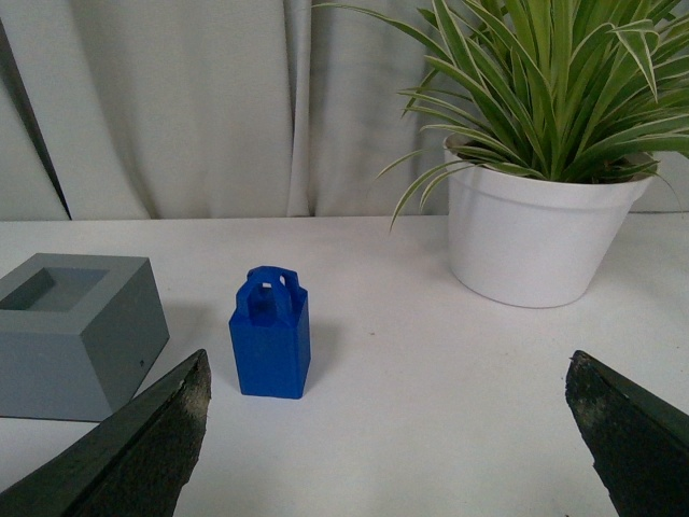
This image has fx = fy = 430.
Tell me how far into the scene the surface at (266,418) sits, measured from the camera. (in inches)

11.9 inches.

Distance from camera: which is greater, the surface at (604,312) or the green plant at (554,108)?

The surface at (604,312).

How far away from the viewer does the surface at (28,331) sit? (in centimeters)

25.6 centimeters.

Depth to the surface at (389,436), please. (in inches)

11.4 inches.

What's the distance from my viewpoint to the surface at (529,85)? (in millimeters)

364 millimeters.

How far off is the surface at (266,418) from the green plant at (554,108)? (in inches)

13.2 inches.

